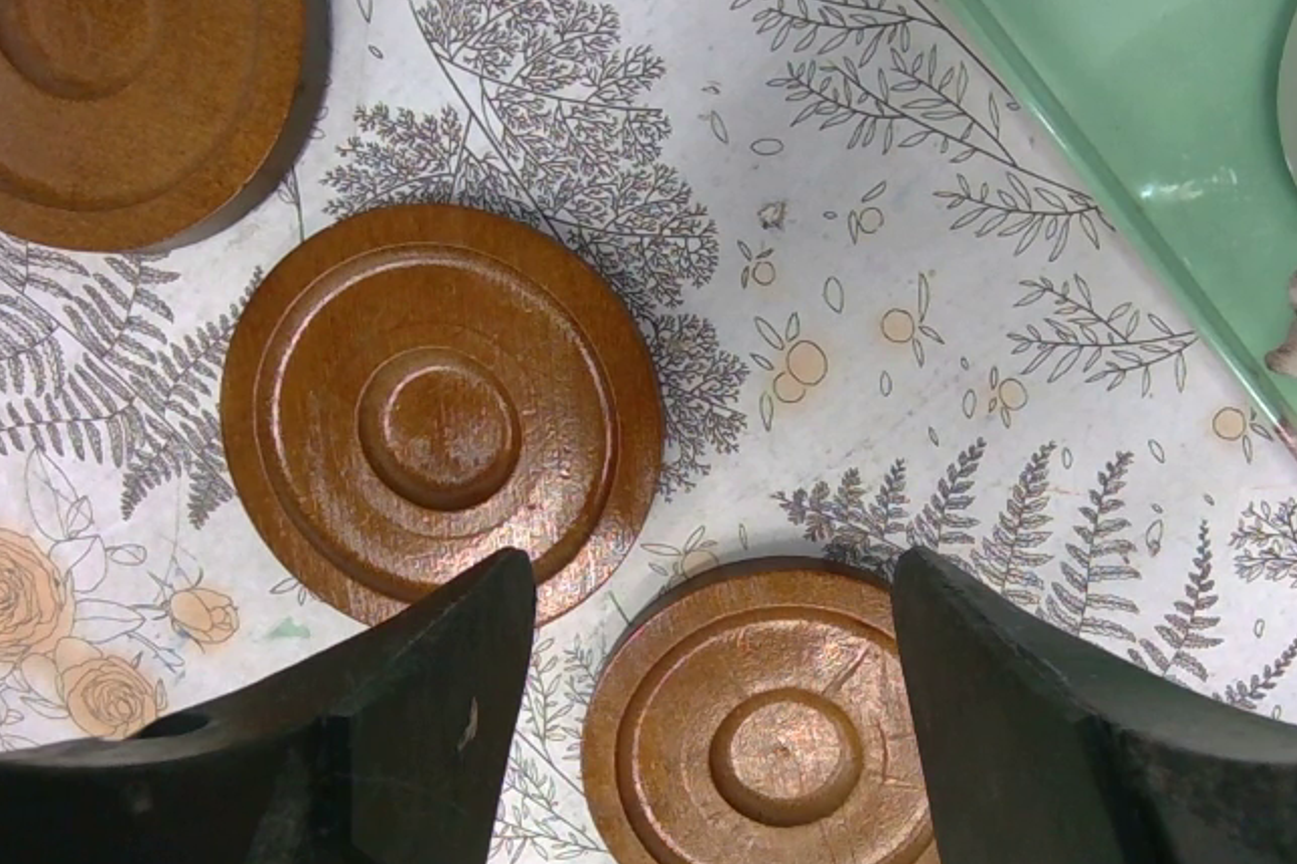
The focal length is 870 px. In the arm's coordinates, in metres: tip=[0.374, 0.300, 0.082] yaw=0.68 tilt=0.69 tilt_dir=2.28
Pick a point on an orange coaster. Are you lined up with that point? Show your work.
Orange coaster: at (77, 89)
Going straight down, the gripper lands at: (723, 472)
Error right in the image: about -0.150 m
Error up in the image: about 0.093 m
Image right, in the arm's axes = (cos(yaw), sin(yaw)) = (cos(0.68), sin(0.68)) = (0.778, 0.629)
Image up, in the arm's axes = (-sin(yaw), cos(yaw)) = (-0.629, 0.778)
Move = error right * image right + error up * image up = -0.150 * (0.778, 0.629) + 0.093 * (-0.629, 0.778) = (-0.175, -0.022) m
Target = tip + move = (0.374, 0.300) + (-0.175, -0.022) = (0.199, 0.278) m
Distance to move = sqrt((-0.175)^2 + (-0.022)^2) = 0.176 m
Lined up (within 0.02 m)? 0.176 >= 0.02, so no
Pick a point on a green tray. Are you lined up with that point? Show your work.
Green tray: at (1132, 49)
Going straight down, the gripper lands at: (723, 472)
Error right in the image: about 0.095 m
Error up in the image: about 0.100 m
Image right, in the arm's axes = (cos(yaw), sin(yaw)) = (cos(0.68), sin(0.68)) = (0.778, 0.629)
Image up, in the arm's axes = (-sin(yaw), cos(yaw)) = (-0.629, 0.778)
Move = error right * image right + error up * image up = 0.095 * (0.778, 0.629) + 0.100 * (-0.629, 0.778) = (0.011, 0.138) m
Target = tip + move = (0.374, 0.300) + (0.011, 0.138) = (0.385, 0.438) m
Distance to move = sqrt(0.011^2 + 0.138^2) = 0.138 m
Lined up (within 0.02 m)? 0.138 >= 0.02, so no
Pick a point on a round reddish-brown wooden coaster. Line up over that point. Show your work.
Round reddish-brown wooden coaster: at (444, 397)
Going straight down, the gripper lands at: (723, 472)
Error right in the image: about -0.069 m
Error up in the image: about 0.020 m
Image right, in the arm's axes = (cos(yaw), sin(yaw)) = (cos(0.68), sin(0.68)) = (0.778, 0.629)
Image up, in the arm's axes = (-sin(yaw), cos(yaw)) = (-0.629, 0.778)
Move = error right * image right + error up * image up = -0.069 * (0.778, 0.629) + 0.020 * (-0.629, 0.778) = (-0.066, -0.028) m
Target = tip + move = (0.374, 0.300) + (-0.066, -0.028) = (0.308, 0.272) m
Distance to move = sqrt((-0.066)^2 + (-0.028)^2) = 0.072 m
Lined up before the move (within 0.02 m)? 0.072 >= 0.02, so no
